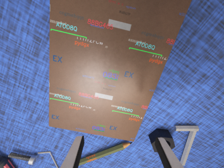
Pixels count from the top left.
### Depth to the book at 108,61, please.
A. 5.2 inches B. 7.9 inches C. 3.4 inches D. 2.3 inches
A.

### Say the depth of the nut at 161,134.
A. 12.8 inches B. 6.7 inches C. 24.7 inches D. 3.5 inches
B.

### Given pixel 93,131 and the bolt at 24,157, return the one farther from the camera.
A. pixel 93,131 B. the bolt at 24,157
B.

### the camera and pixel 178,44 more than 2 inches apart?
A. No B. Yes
B.

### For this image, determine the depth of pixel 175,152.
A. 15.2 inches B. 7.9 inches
B.

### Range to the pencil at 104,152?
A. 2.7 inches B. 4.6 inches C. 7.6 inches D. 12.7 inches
C.

